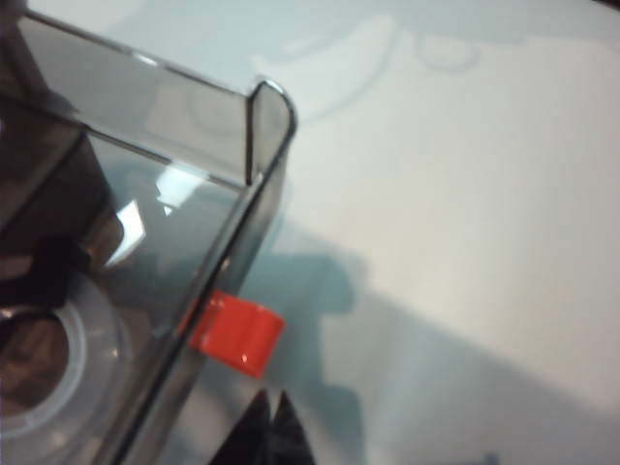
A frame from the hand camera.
For point (355, 103) and point (108, 291), how much farther from the camera is the first?
Point (355, 103) sits 8.4 cm further back.
how far between point (320, 191) and point (123, 242)
My estimate is 10.0 cm.
Depth ordering question: point (494, 135) in front of point (123, 242) relative to the camera?
no
What's the range from the camera to point (358, 449)?
Approximately 17.4 cm.
I'd like to know the distance between point (358, 449) and point (601, 152).
About 24.1 cm apart.
What's the depth to point (601, 152)?
The depth is 28.3 cm.
i need the depth for point (320, 191)
Maybe 23.6 cm.
